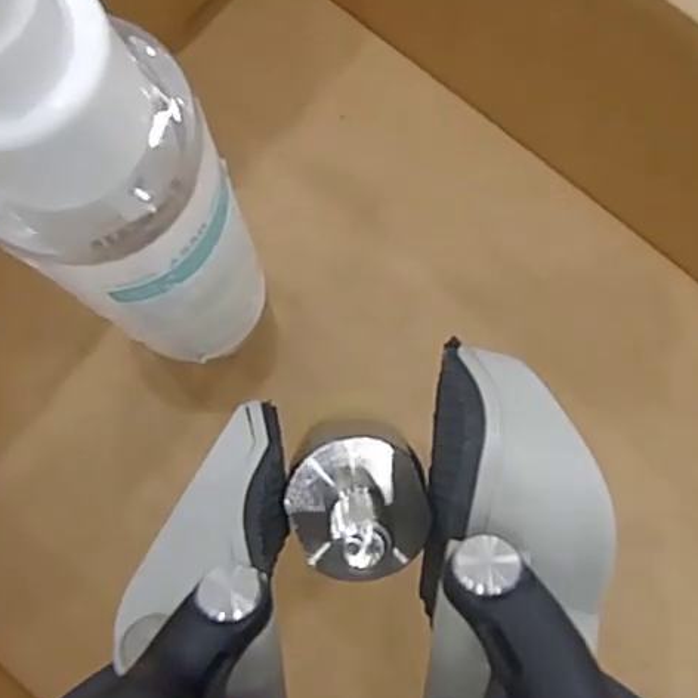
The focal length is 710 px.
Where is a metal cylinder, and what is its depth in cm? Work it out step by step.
Pixel: (358, 491)
Edges: (286, 500), (426, 500)
Size in the image = 426 - 286 = 140 px
True size ~ 2.3 cm
Depth = focal length * true size / size in the image = 710 * 2.3 / 140 = 11.7 cm
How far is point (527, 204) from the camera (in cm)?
20.1
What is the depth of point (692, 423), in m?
0.194
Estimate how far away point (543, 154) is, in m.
0.200
